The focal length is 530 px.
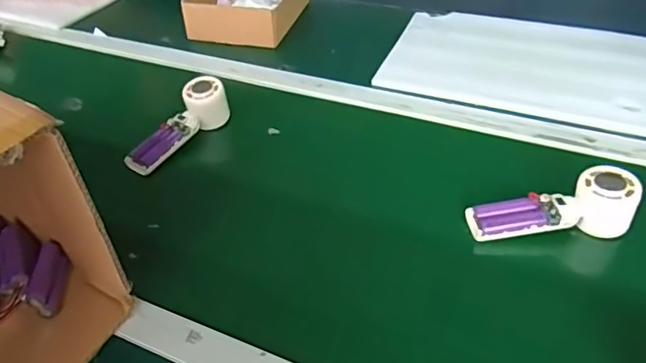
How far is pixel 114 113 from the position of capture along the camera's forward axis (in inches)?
57.77

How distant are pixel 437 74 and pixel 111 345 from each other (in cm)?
59.3

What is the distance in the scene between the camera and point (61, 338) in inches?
18.92

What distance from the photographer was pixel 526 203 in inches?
22.58

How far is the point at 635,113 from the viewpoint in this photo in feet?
2.35

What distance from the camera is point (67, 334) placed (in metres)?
0.48

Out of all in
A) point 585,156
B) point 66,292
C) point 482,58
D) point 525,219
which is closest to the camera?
point 66,292

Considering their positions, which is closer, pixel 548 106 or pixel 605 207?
pixel 605 207

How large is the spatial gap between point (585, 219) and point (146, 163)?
1.654 feet

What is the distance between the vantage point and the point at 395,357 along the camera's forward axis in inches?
24.95

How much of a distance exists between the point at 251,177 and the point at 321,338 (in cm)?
22.3

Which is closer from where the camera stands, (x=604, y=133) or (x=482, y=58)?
(x=604, y=133)

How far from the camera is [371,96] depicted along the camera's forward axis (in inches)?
30.53

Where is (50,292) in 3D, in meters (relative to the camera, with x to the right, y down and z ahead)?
(-0.259, 0.104, 0.491)

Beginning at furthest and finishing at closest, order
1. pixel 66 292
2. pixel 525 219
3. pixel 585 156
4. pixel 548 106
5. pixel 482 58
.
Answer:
pixel 482 58
pixel 548 106
pixel 585 156
pixel 525 219
pixel 66 292

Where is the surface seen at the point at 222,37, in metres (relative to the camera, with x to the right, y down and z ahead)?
(-0.175, -0.250, 0.900)

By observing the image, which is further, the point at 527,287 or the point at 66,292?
the point at 527,287

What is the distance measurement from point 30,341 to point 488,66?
0.72 metres

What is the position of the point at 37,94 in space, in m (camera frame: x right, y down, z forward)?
(-0.710, -0.218, 1.267)

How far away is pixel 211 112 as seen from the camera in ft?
2.35

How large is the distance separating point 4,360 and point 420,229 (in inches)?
18.20

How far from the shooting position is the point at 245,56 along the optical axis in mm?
895

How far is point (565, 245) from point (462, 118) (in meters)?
0.22
